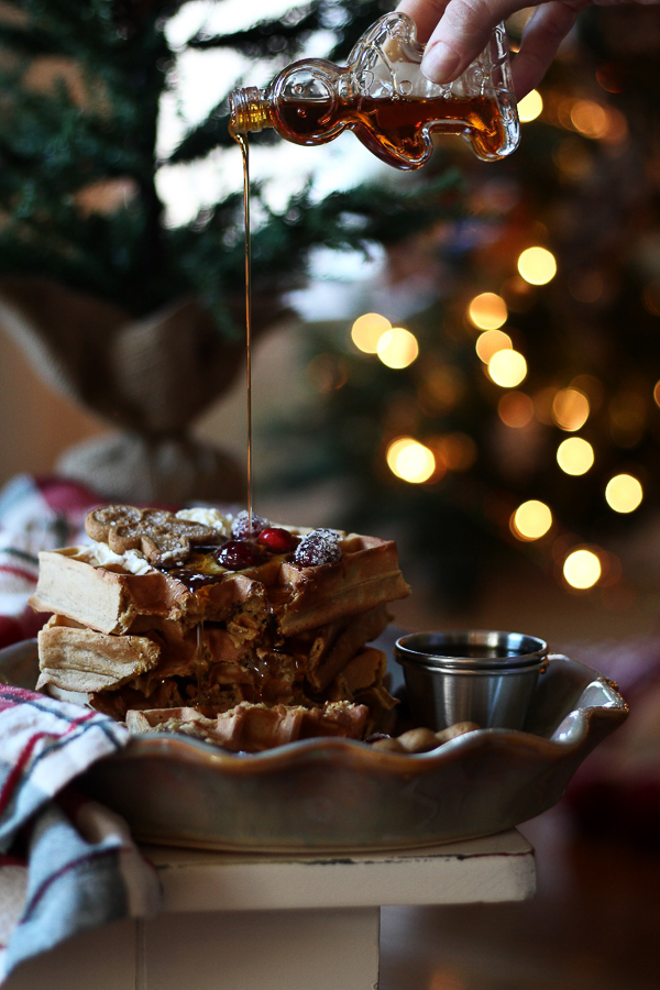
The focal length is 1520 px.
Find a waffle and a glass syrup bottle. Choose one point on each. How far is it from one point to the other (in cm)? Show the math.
Waffle: at (219, 625), depth ≈ 56.6 cm
Glass syrup bottle: at (388, 99), depth ≈ 57.9 cm
Gap in the image plane ≈ 20.9 cm
Depth gap = 57.9 − 56.6 = 1.3 cm
Straight-line distance = √(gap in the image plane² + depth gap²) = √(20.9² + 1.3²) = 20.9 cm
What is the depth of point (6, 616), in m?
0.683
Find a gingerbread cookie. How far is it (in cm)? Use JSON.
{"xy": [147, 532], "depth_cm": 59.8}
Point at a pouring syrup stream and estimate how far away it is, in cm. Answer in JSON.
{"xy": [246, 219], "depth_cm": 61.2}
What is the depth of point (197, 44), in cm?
91.3
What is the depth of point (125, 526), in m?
0.603
